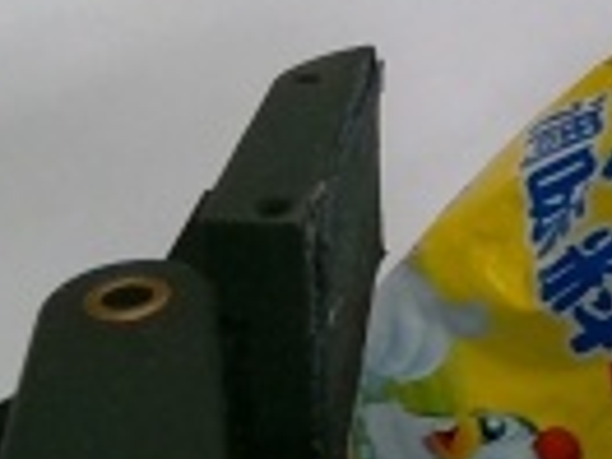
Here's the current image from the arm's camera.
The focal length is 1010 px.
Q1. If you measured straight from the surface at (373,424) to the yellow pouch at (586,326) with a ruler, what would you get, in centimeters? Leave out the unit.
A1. 5.7

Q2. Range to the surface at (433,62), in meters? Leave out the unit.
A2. 0.368

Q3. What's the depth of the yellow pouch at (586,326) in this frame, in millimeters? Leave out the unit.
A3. 194

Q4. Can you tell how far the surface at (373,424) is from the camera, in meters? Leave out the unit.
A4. 0.228

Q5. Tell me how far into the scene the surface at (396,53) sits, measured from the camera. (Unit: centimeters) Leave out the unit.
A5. 36.4

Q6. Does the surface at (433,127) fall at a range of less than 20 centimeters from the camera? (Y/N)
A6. N.

